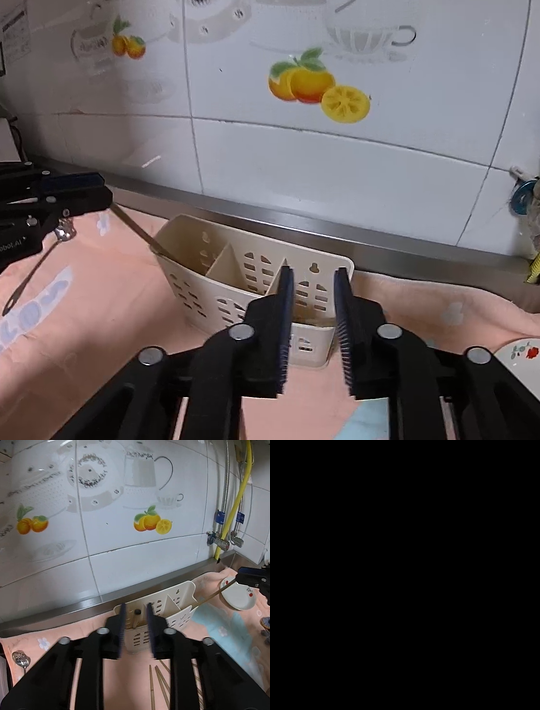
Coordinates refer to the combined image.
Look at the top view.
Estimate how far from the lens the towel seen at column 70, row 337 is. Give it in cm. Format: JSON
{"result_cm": 33.9}
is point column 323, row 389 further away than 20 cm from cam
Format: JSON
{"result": true}
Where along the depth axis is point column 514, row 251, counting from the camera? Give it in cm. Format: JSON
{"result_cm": 27.0}
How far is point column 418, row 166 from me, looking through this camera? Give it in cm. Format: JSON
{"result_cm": 26.1}
